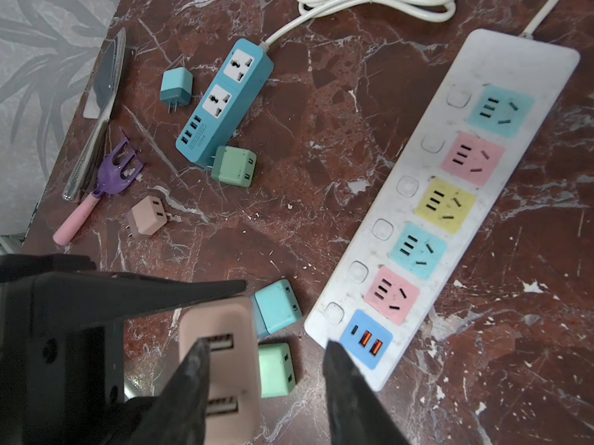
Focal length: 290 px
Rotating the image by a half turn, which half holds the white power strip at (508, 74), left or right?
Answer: left
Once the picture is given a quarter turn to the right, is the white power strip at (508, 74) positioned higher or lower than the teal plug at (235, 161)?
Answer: lower
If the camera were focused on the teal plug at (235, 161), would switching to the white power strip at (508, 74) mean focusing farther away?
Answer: no
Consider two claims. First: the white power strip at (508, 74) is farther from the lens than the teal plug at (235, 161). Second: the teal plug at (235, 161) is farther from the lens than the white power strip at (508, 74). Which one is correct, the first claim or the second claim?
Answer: the second claim
